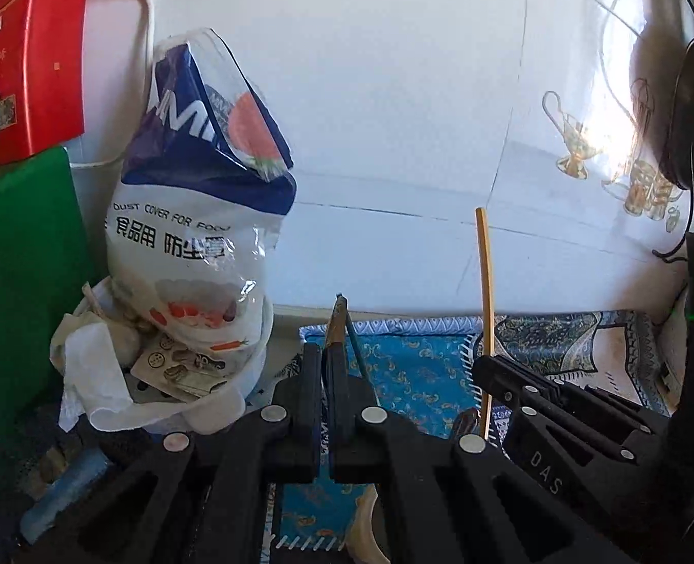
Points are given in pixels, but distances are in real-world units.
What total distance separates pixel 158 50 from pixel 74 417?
0.311m

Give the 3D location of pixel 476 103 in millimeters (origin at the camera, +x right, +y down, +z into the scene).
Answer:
(119, -159, 232)

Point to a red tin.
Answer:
(34,62)

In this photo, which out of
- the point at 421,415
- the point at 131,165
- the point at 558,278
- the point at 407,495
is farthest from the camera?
the point at 558,278

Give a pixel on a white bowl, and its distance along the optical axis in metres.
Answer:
(256, 371), 0.247 metres

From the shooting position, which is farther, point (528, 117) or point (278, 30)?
point (528, 117)

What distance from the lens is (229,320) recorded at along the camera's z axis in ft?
0.702

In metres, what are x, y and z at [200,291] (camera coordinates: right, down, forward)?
(-0.100, 0.007, 0.197)

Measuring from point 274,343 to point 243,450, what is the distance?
0.991 ft

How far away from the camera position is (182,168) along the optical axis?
6.12 inches

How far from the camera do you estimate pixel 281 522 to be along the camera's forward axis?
0.675 ft

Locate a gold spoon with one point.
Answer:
(337, 320)

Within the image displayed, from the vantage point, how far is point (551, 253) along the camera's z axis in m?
0.328

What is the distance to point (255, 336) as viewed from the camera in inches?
9.29

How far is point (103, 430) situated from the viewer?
135mm

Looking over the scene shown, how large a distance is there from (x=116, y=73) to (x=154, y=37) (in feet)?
0.179

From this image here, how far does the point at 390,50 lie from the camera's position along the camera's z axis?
206 mm

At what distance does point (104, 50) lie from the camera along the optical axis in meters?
0.170

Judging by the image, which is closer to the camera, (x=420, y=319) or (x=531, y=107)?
(x=531, y=107)

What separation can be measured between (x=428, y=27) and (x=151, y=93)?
0.797 ft
